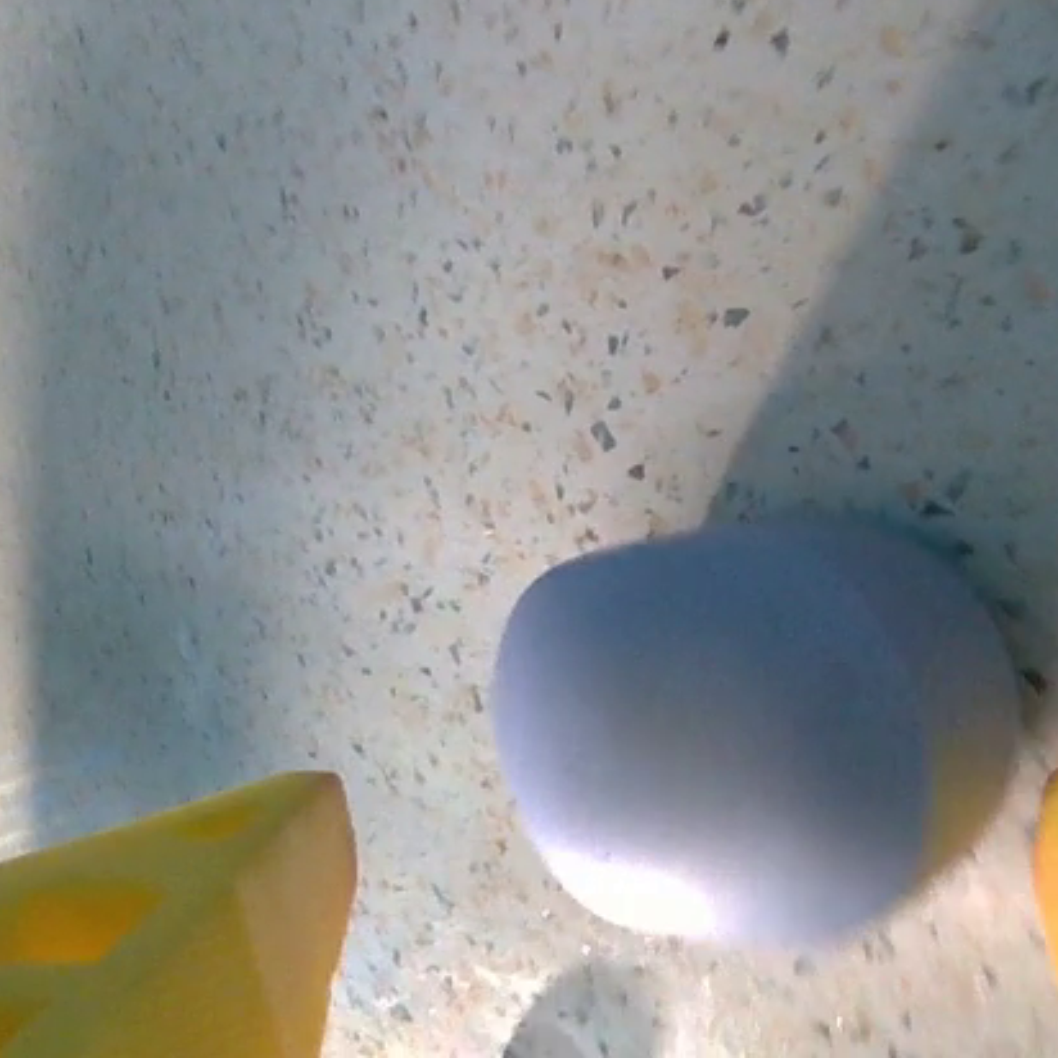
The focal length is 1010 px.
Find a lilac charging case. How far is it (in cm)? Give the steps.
Location: (756, 728)
Edges: (729, 526), (797, 944)
Size in pixels = √((797 − 729)² + (944 − 526)²) = 423 px
True size ≈ 3.8 cm
Distance from the camera = focal length × true size / size in pixels = 1010 × 3.8 / 423 = 9.1 cm
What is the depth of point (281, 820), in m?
0.08
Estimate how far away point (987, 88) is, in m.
0.10
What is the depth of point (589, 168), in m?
0.13
